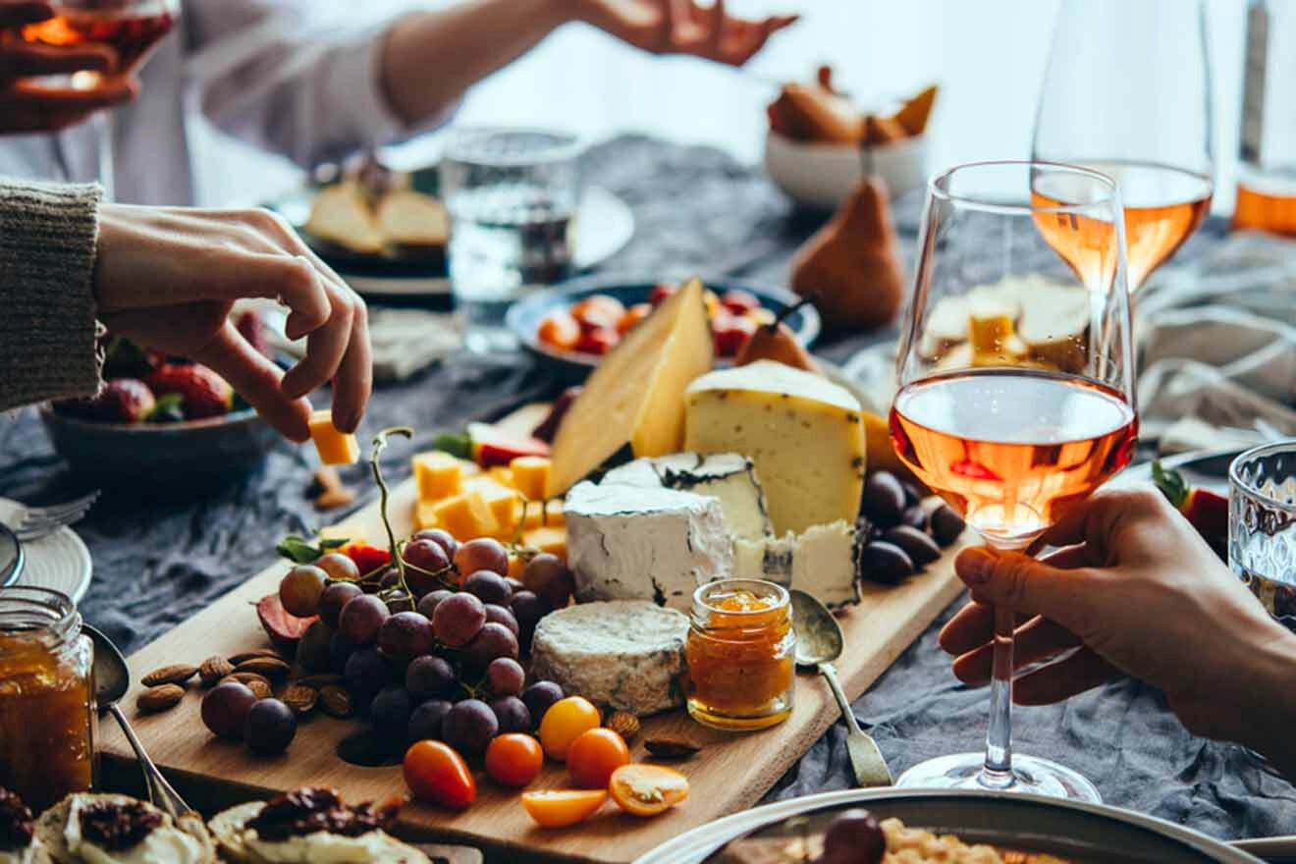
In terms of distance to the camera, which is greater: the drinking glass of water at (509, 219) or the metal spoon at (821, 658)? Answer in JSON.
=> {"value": "drinking glass of water"}
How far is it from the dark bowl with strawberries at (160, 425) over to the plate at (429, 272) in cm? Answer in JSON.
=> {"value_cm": 30.5}
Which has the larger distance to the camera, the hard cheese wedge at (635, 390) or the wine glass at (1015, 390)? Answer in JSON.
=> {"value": "hard cheese wedge"}
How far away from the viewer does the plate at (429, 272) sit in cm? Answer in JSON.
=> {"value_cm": 134.3}
